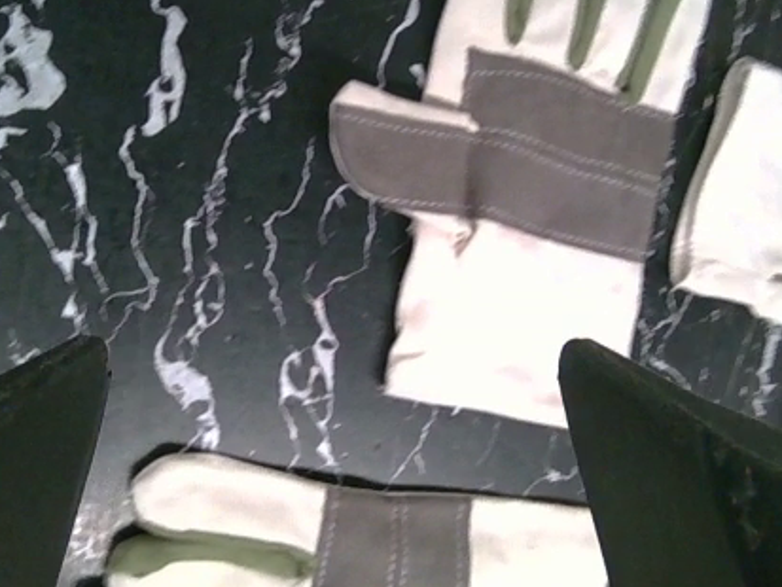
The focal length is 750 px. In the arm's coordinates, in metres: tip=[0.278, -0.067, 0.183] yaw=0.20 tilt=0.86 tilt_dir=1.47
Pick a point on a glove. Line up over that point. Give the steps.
Glove: pixel (525, 163)
Where the gripper would land: (202, 281)
Gap right in the image ≈ 0.143 m
Gap up in the image ≈ 0.052 m
Image right, in the arm's axes = (cos(yaw), sin(yaw)) = (cos(0.20), sin(0.20)) = (0.980, 0.199)
Image up, in the arm's axes = (-sin(yaw), cos(yaw)) = (-0.199, 0.980)
Move = gap right × image right + gap up × image up = 0.143 × (0.980, 0.199) + 0.052 × (-0.199, 0.980) = (0.130, 0.079) m
New position = tip + move = (0.278, -0.067) + (0.130, 0.079) = (0.408, 0.012) m
Distance to move = √(0.130² + 0.079²) = 0.152 m
Lined up before moving (within 0.02 m)? 0.152 ≥ 0.02, so no
